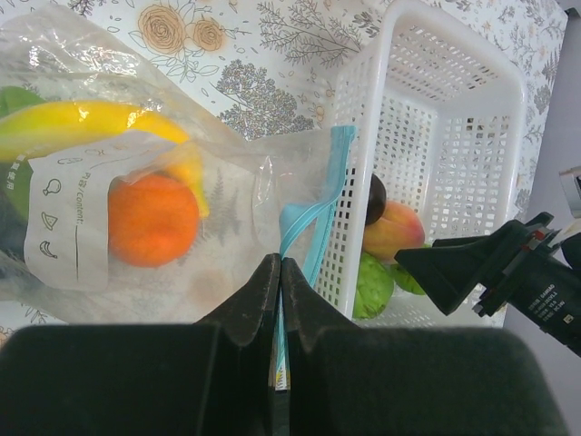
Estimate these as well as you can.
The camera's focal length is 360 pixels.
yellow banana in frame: Yes.
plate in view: No.
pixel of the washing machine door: No washing machine door in this image.
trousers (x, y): Not in this picture.
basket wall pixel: x=359, y=182
